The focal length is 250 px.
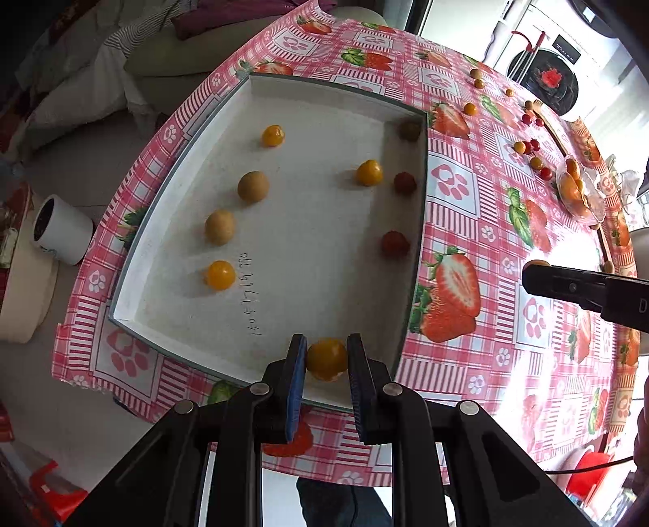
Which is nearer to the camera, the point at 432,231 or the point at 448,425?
the point at 448,425

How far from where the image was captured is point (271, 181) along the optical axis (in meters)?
0.207

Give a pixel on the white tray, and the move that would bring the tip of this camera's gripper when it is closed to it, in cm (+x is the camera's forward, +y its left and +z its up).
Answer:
(316, 251), offset (6.3, 0.7, 5.4)

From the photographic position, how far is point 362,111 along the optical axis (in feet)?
0.779

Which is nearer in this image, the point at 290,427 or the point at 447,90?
the point at 290,427

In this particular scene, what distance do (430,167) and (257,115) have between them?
19.8cm

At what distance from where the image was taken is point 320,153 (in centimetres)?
22.0

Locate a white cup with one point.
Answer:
(60, 229)

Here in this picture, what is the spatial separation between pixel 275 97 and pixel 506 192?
30.3cm

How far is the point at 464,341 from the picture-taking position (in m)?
0.189

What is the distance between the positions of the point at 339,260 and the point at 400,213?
0.072 m

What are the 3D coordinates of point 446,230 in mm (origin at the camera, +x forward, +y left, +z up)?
(214, -112, 44)

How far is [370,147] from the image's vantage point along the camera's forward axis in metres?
0.230

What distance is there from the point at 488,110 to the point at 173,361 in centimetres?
54.6

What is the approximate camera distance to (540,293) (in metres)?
0.114

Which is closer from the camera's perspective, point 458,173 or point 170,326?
point 170,326

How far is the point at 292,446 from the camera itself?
155mm

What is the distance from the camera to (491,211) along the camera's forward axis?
22.8 centimetres

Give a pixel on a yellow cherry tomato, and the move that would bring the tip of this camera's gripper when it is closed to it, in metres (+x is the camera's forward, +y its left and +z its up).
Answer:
[327, 358], offset (-0.019, 0.000, -0.003)

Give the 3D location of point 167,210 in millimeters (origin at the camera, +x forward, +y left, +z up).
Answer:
(180, 138, 58)
